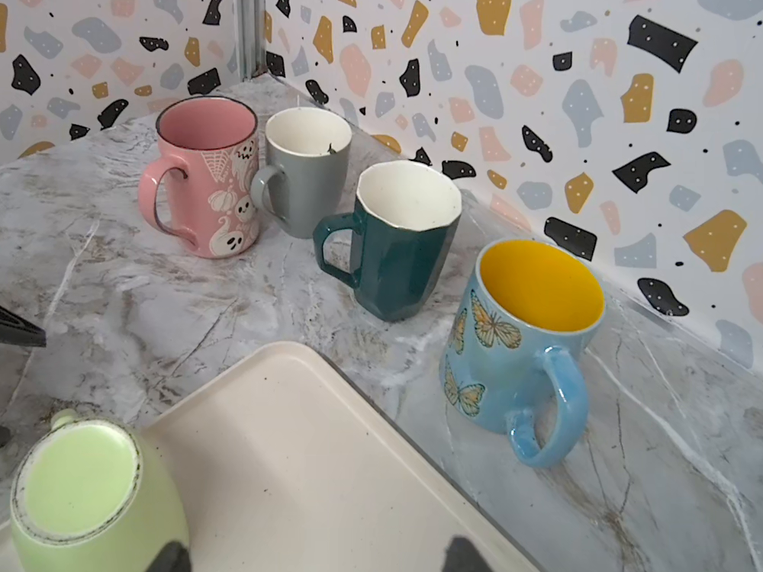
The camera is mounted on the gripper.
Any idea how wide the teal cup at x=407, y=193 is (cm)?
Around 12 centimetres across.
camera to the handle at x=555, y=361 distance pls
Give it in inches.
The handle at x=555, y=361 sits about 12 inches away.
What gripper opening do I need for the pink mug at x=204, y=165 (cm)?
Around 9 centimetres, I'd say.
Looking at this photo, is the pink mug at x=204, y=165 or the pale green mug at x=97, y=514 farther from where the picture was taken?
The pink mug is deeper.
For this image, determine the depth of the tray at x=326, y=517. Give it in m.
About 0.34 metres from the camera.
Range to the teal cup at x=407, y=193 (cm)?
Estimated at 44 centimetres.
